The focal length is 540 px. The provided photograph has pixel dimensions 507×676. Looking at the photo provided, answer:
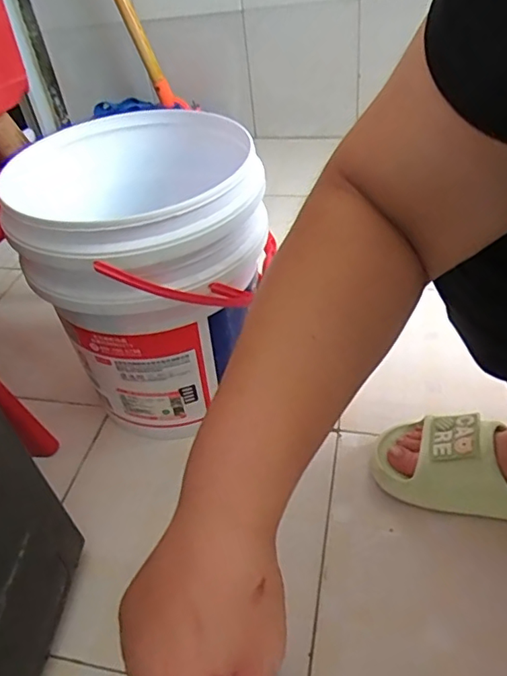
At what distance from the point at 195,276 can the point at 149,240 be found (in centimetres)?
6.0

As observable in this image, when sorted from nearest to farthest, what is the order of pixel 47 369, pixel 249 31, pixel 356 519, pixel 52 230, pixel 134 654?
pixel 134 654
pixel 52 230
pixel 356 519
pixel 47 369
pixel 249 31

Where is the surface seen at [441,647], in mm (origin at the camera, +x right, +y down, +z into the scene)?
(165, 273, 467)

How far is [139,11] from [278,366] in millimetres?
1224

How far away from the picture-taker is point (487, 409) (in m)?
0.665

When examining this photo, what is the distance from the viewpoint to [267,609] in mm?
227

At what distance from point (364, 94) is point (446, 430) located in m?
0.939

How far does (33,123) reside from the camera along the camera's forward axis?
4.743ft

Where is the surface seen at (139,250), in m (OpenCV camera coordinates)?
(-0.099, -0.076, 0.465)

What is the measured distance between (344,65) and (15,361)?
92.3cm

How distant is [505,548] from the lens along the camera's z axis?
1.721 feet

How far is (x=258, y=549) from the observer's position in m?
0.235

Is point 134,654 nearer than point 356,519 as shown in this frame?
Yes

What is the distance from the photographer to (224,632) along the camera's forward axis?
0.219 metres

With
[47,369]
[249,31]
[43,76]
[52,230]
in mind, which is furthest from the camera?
[43,76]

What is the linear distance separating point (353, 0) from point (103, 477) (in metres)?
1.036

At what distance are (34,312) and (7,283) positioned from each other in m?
0.117

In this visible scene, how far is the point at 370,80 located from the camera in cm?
123.3

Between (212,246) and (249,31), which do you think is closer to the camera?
(212,246)

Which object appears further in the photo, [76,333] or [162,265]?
[76,333]

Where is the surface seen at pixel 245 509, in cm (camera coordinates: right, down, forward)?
(-0.4, 7.7, 23.7)

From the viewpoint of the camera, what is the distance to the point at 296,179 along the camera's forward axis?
1.252 metres

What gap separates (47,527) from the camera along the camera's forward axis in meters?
0.461
